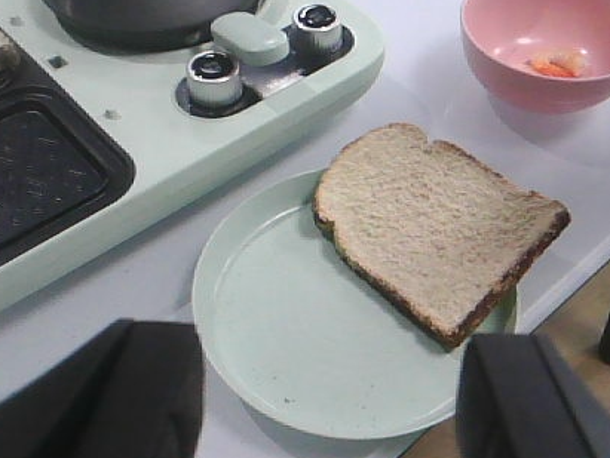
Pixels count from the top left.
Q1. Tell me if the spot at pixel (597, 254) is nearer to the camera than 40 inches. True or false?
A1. true

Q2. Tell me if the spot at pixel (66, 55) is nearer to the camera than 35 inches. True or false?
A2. true

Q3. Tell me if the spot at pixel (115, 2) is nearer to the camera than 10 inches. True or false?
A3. false

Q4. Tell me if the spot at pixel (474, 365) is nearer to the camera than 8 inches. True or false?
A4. true

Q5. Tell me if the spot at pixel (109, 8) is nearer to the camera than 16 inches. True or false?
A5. false

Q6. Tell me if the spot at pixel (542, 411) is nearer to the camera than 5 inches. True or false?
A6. true

